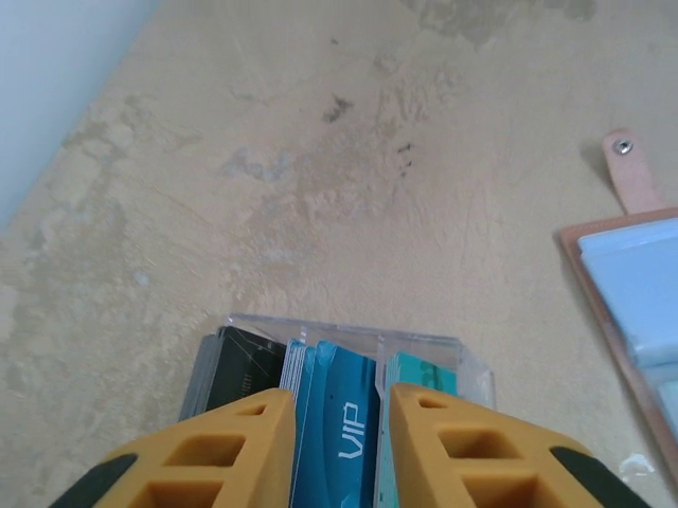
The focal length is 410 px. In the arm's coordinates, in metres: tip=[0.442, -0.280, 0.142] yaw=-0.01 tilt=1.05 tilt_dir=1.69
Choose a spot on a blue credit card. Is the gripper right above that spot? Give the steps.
Blue credit card: at (337, 445)
Spot straight below the gripper: (383, 450)
Offset right in the image: about -0.017 m
Offset up in the image: about 0.002 m
Image right, in the arm's axes = (cos(yaw), sin(yaw)) = (cos(-0.01), sin(-0.01)) = (1.000, -0.010)
Image up, in the arm's axes = (-sin(yaw), cos(yaw)) = (0.010, 1.000)
Move = offset right * image right + offset up * image up = -0.017 * (1.000, -0.010) + 0.002 * (0.010, 1.000) = (-0.017, 0.002) m
Goal = tip + move = (0.442, -0.280) + (-0.017, 0.002) = (0.425, -0.278) m
Distance to move = sqrt((-0.017)^2 + 0.002^2) = 0.017 m
Lined up (within 0.02 m)? 0.017 < 0.02, so yes
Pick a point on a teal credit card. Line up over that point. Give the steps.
Teal credit card: at (406, 367)
Spot straight below the gripper: (383, 450)
Offset right in the image: about 0.012 m
Offset up in the image: about 0.031 m
Image right, in the arm's axes = (cos(yaw), sin(yaw)) = (cos(-0.01), sin(-0.01)) = (1.000, -0.010)
Image up, in the arm's axes = (-sin(yaw), cos(yaw)) = (0.010, 1.000)
Move = offset right * image right + offset up * image up = 0.012 * (1.000, -0.010) + 0.031 * (0.010, 1.000) = (0.012, 0.031) m
Goal = tip + move = (0.442, -0.280) + (0.012, 0.031) = (0.454, -0.249) m
Distance to move = sqrt(0.012^2 + 0.031^2) = 0.033 m
Already lined up (within 0.02 m)? 0.033 >= 0.02, so no
